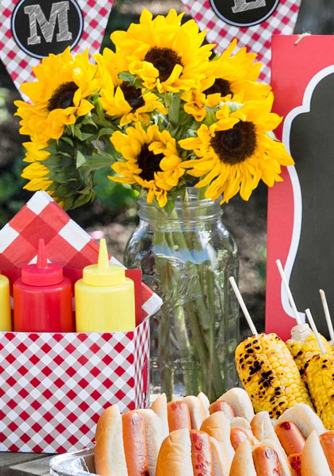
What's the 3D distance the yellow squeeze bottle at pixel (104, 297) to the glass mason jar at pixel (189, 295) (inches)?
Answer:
Looks like 7.9 in.
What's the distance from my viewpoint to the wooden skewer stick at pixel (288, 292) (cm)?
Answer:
It's 158.8 cm away.
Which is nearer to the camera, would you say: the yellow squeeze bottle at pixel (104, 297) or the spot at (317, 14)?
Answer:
The yellow squeeze bottle at pixel (104, 297), it seems.
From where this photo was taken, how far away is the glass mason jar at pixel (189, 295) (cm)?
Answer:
Its depth is about 163.0 cm.
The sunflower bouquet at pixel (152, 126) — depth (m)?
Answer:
About 1.553 m from the camera.
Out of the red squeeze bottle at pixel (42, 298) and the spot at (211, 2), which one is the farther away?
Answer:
The spot at (211, 2) lies farther out.
